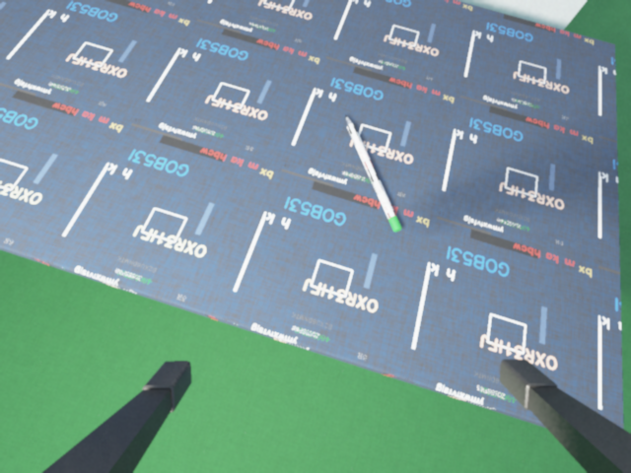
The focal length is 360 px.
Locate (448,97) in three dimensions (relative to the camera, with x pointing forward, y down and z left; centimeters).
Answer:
(43.0, -16.8, -16.0)

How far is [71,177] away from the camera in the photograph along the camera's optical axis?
35.6 centimetres

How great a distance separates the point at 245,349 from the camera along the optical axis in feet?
3.612

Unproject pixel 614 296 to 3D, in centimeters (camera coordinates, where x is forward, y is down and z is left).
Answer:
(35.2, 5.9, -29.6)

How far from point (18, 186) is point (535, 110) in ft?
1.883

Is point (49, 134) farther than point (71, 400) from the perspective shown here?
No

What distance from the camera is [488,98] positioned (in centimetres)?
43.4

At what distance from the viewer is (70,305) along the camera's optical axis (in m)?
1.110

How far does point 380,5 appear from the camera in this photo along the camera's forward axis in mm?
480

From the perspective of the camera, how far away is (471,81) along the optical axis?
442mm

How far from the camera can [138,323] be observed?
1105 mm

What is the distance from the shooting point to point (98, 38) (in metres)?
0.423

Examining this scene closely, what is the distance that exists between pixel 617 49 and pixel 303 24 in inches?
80.16

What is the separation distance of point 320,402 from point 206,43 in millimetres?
975

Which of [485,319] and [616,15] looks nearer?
[485,319]

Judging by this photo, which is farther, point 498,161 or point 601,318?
point 498,161

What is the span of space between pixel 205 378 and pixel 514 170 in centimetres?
99.7
